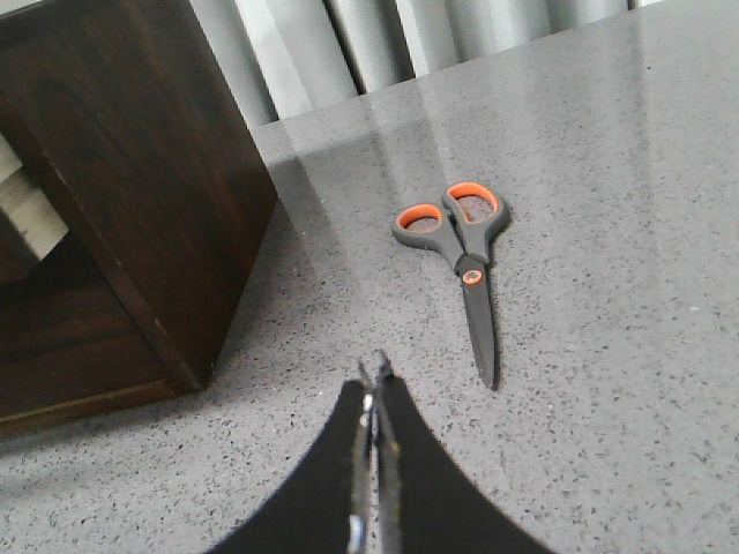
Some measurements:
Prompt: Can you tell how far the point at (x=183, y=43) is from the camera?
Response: 40.4 centimetres

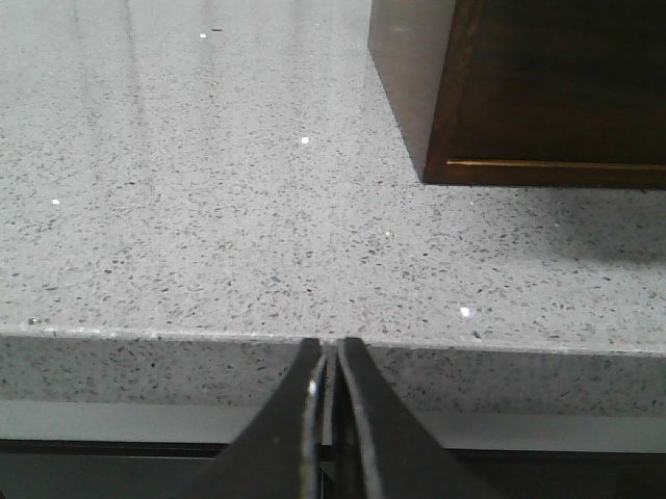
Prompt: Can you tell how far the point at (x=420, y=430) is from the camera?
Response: 7.1 centimetres

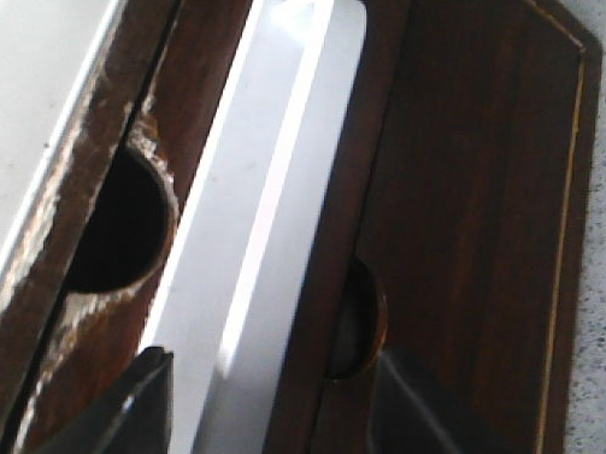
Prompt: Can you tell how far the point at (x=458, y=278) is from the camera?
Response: 21.5 centimetres

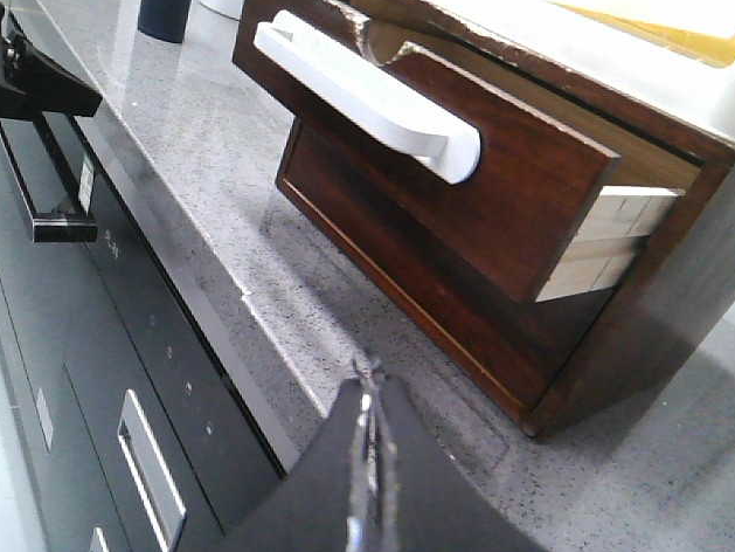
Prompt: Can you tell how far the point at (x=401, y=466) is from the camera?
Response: 8.1 centimetres

